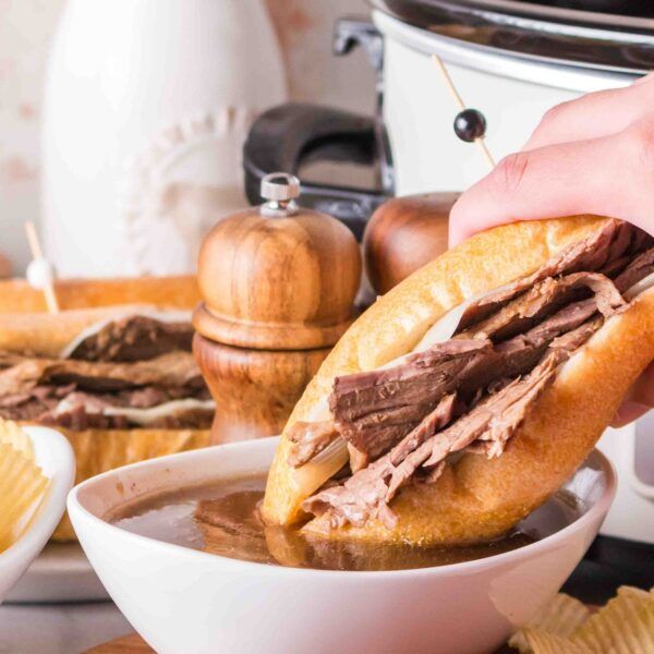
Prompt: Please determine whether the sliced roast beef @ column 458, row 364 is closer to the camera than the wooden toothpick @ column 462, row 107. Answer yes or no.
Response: Yes.

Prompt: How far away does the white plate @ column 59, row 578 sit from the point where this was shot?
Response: About 25.7 inches.

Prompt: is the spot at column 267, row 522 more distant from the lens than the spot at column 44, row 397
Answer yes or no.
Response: No.

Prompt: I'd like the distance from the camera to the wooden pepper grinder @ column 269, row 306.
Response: About 26.2 inches.

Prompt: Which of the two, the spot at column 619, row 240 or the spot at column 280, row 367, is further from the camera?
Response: The spot at column 280, row 367.

